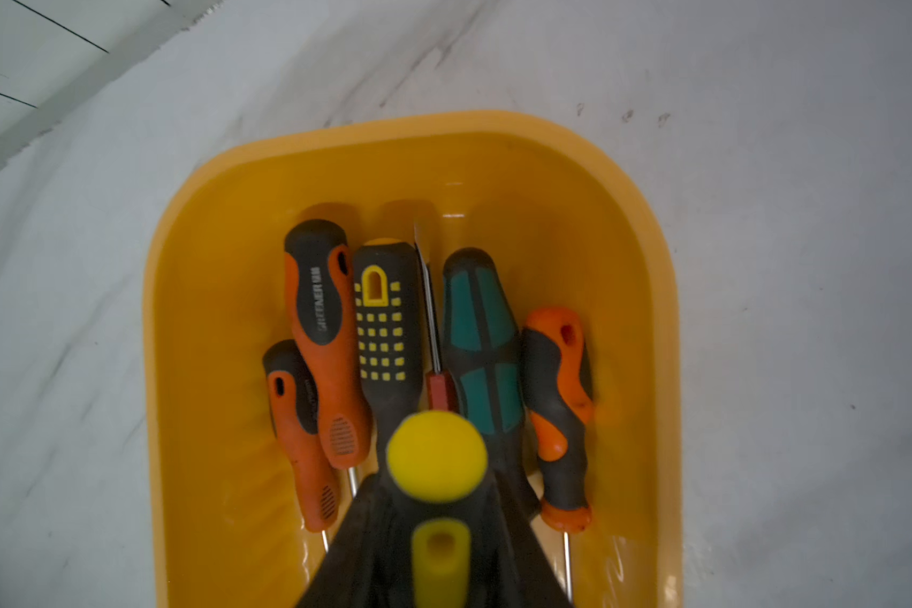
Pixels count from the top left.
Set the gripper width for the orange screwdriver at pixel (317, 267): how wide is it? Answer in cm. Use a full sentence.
Edge to edge, the orange screwdriver at pixel (317, 267) spans 2.3 centimetres.
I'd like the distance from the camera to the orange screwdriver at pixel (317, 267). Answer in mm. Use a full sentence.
Measured from the camera, the orange screwdriver at pixel (317, 267) is 144 millimetres away.
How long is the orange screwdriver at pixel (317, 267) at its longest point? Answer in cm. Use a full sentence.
Lengthwise, the orange screwdriver at pixel (317, 267) comes in at around 10.0 centimetres.
